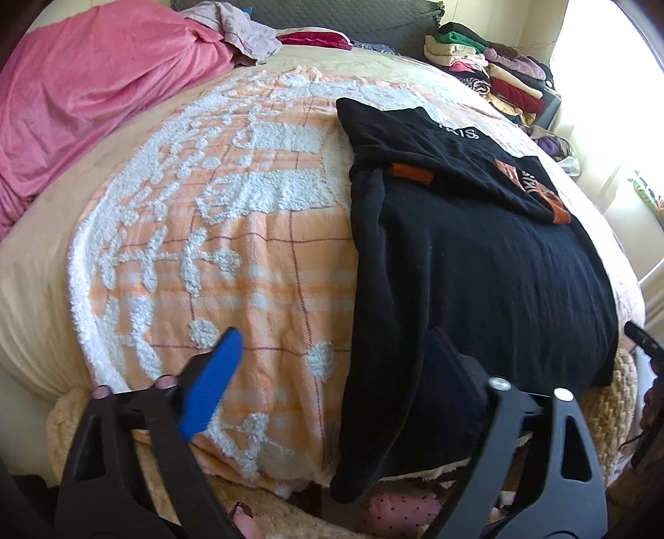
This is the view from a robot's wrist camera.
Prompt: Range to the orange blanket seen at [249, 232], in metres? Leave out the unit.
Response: 0.168

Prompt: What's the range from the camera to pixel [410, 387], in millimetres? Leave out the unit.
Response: 125

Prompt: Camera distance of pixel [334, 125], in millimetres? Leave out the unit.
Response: 306

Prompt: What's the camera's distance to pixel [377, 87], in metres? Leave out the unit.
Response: 0.493

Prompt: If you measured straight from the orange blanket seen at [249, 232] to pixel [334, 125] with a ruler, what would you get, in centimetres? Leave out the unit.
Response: 22.2

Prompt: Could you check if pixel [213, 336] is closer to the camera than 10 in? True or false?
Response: True

